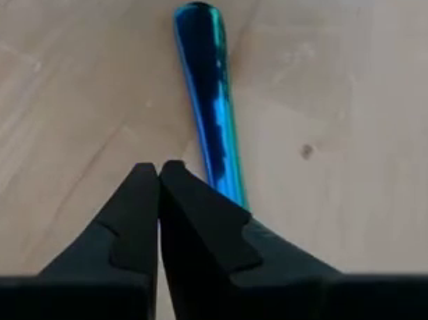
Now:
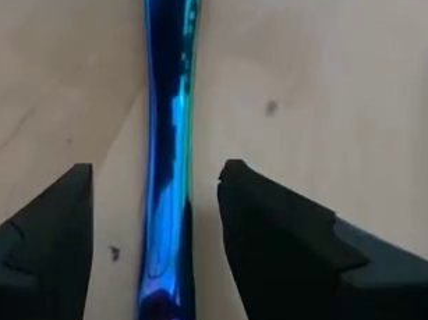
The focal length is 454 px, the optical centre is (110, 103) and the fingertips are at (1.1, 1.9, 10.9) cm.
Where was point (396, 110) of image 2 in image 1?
[418, 156]
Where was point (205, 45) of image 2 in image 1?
[246, 90]
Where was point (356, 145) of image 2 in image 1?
[381, 188]
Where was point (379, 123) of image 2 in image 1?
[403, 168]
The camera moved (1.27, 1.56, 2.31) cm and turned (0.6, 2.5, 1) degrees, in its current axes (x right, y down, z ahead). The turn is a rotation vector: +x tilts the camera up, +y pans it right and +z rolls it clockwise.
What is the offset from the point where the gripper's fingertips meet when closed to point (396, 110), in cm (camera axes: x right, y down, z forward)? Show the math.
In image 1: (418, 156)
Lens distortion: small
With the camera's turn undone = (418, 156) rotated by (-0.6, -2.5, -1) degrees = (391, 154)
Parallax in y = 154 - 110 = 44 px
Pixels from centre = 154 - 103 = 51 px
Depth = (focal length * move down - pixels from centre * move ahead) / parallax = (454 * 1.56 - 51 * 2.31) / 44 = (708.24 - 117.81) / 44 = 590.43 / 44 = 13.4 cm
Right of the camera = (x - centre x) * depth / focal length = (396 - 110) * 13.4 / 454 = 8.4 cm
Down from the camera = (y - centre y) * depth / focal length = (110 - 103) * 13.4 / 454 = 0.2 cm
From the fingertips = (right, down, depth) - fingertips = (8.4, 0.2, 13.4) - (1.1, 1.9, 10.9) = (7.3, -1.7, 2.5) cm
Between the fingers? no
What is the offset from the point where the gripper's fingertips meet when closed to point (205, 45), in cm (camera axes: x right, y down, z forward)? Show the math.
In image 1: (246, 90)
Lens distortion: small
With the camera's turn undone = (246, 90) rotated by (-0.6, -2.5, -1) degrees = (224, 93)
Parallax in y = 93 - 45 = 48 px
Pixels from centre = 93 - 103 = -10 px
Depth = (focal length * move down - pixels from centre * move ahead) / parallax = (454 * 1.56 - (-10) * 2.31) / 48 = (708.24 - (-23.1)) / 48 = 731.34 / 48 = 15.2 cm
Right of the camera = (x - centre x) * depth / focal length = (205 - 110) * 15.2 / 454 = 3.2 cm
Down from the camera = (y - centre y) * depth / focal length = (45 - 103) * 15.2 / 454 = -1.9 cm
From the fingertips = (right, down, depth) - fingertips = (3.2, -1.9, 15.2) - (1.1, 1.9, 10.9) = (2.1, -3.8, 4.3) cm
Between the fingers? no
